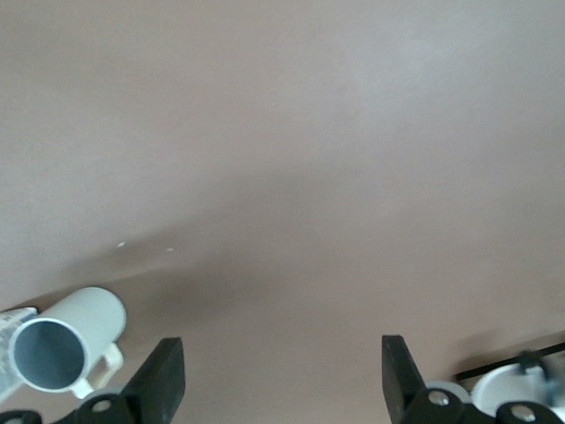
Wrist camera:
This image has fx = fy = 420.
Report the depth value at the cup located at 63,347. -> ~0.495 metres
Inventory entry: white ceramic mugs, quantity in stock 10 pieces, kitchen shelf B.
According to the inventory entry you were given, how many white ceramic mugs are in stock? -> There are 10 pieces in stock.
The point at 330,35 is how far from the cup located at 63,347? -> ~0.459 metres
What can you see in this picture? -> A mostly bare, pale surface with a white mug at the lower left, partly hidden white objects and a thin black bar at the lower right, and two dark gripper fingers at the bottom edge.
Work out how far the point at 319,316 is from the camera's viewpoint. -> ~0.526 metres
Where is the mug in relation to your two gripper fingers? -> The mug is next to the left finger, on its outer side.
Find how much deeper the point at 365,375 is than the point at 330,35 in this image. -> ~0.086 metres
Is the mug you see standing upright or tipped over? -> Tipped over on its side
